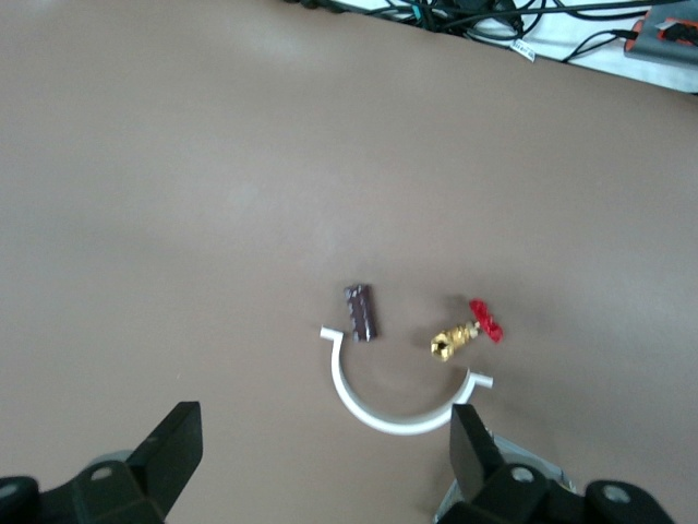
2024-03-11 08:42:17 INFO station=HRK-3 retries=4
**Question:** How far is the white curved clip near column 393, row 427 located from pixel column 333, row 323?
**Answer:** Going straight from the white curved clip near column 393, row 427 to pixel column 333, row 323 covers 136 millimeters.

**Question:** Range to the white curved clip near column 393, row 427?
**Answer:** The white curved clip near column 393, row 427 sits 477 millimeters from the camera.

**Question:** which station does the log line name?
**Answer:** HRK-3

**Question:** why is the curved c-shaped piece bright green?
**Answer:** the curved piece is actually white, not green.

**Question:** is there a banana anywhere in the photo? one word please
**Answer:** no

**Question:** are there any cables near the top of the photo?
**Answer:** yes, black ones

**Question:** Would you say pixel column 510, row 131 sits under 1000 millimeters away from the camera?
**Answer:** Yes

